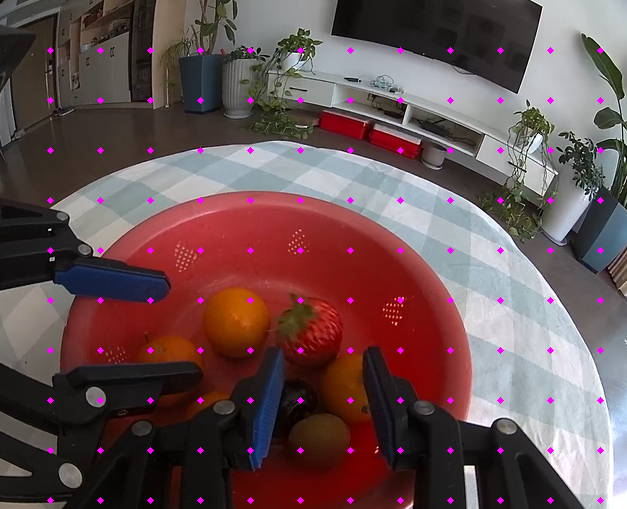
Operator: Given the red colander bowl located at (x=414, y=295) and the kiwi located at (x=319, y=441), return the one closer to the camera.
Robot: the kiwi
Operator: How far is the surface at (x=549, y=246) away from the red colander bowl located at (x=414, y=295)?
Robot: about 186.4 cm
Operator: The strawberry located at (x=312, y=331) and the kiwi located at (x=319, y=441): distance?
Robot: about 5.6 cm
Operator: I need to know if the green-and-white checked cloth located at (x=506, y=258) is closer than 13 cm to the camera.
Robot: no
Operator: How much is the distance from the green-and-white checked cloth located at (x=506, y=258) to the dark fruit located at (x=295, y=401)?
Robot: about 29.5 cm
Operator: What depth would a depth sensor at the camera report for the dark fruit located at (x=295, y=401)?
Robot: about 12.0 cm
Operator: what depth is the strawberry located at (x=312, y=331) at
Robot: about 14.2 cm
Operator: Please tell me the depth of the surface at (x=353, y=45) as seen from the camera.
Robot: about 165.2 cm
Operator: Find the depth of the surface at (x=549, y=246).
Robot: about 133.9 cm
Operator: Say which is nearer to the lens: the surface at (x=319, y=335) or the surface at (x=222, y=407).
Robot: the surface at (x=222, y=407)
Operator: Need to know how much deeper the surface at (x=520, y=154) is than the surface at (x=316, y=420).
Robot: about 115.1 cm
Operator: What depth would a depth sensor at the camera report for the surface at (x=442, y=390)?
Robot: about 10.2 cm
